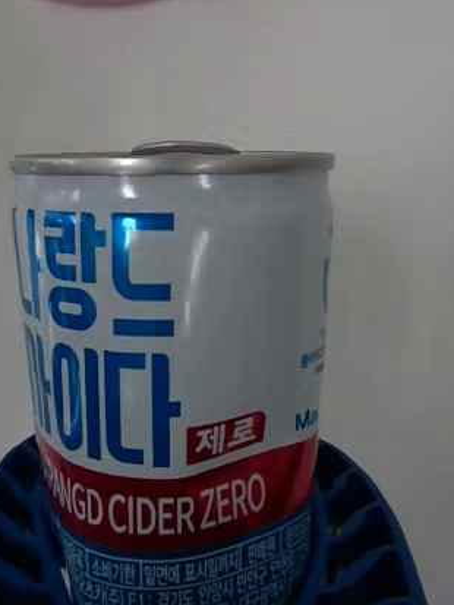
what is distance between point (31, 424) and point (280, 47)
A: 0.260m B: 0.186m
B
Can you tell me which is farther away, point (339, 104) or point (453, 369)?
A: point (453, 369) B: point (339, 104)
B
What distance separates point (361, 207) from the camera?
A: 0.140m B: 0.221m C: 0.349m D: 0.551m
B
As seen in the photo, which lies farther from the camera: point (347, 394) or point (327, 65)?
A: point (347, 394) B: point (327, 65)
B
